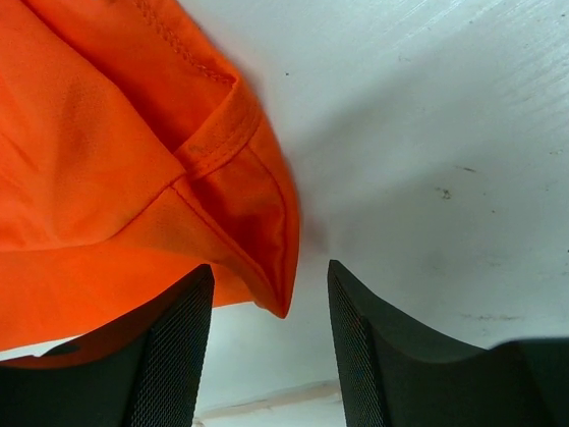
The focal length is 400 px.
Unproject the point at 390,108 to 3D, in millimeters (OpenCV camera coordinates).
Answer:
(32, -32, 122)

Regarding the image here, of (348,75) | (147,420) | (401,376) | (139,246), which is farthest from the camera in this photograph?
(139,246)

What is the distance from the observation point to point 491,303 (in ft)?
0.465

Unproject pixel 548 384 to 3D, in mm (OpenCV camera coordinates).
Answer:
(21, 13, 31)

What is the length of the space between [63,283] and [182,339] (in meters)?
0.137

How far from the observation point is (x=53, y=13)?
0.461 feet

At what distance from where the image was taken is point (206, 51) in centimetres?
13.2

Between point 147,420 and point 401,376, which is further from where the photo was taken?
point 147,420

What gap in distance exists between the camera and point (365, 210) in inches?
5.56

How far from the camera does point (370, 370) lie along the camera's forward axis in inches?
2.94

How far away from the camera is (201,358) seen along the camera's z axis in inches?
4.85

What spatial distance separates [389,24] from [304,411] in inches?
7.10

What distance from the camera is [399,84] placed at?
0.117 m

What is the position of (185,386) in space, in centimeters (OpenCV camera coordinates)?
(-2.6, 4.6, 10.5)

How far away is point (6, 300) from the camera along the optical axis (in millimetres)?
231

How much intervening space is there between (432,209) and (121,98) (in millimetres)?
115

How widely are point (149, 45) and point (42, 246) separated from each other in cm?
11.4

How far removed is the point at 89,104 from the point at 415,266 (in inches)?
5.26

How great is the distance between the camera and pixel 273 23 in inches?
4.79

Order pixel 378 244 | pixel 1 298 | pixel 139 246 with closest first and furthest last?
pixel 378 244
pixel 139 246
pixel 1 298

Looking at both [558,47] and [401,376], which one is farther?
[558,47]

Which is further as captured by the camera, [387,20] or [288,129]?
[288,129]

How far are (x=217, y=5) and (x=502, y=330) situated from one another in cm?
14.9
